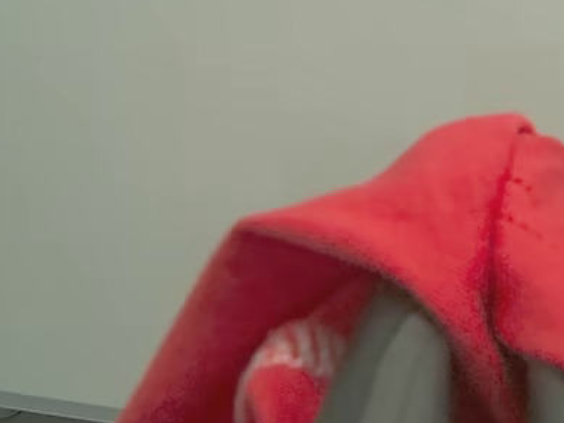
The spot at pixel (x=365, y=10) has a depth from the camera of 56 centimetres.
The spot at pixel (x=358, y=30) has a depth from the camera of 57 centimetres.
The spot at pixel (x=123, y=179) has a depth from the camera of 66 centimetres.
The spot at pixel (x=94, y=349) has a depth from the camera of 75 centimetres.
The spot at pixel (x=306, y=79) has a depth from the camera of 59 centimetres.
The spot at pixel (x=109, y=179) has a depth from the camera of 66 centimetres.
